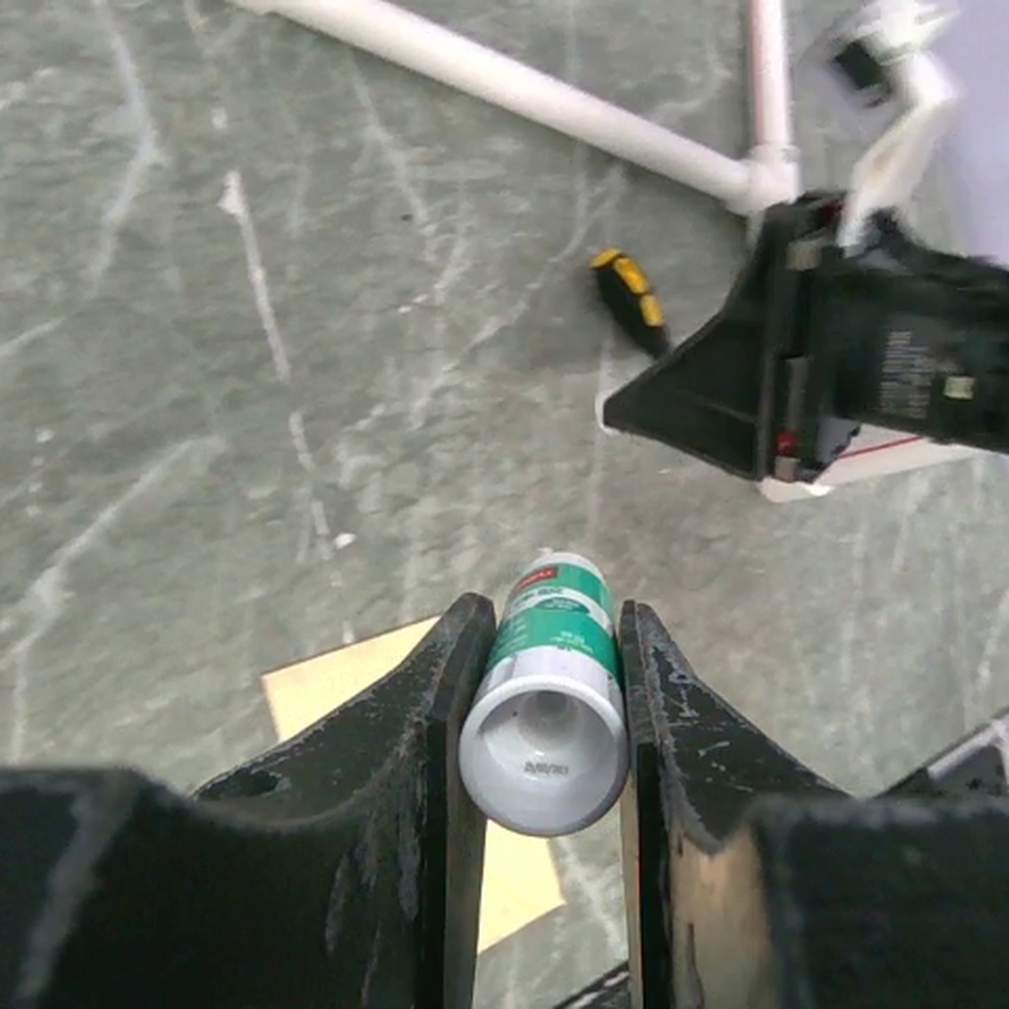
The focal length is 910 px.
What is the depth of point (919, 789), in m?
0.65
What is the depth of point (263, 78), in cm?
43.0
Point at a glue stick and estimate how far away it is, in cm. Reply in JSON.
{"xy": [545, 734], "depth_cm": 9.0}
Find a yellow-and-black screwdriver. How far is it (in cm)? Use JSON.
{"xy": [625, 289], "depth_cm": 51.8}
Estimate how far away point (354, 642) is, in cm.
42.1
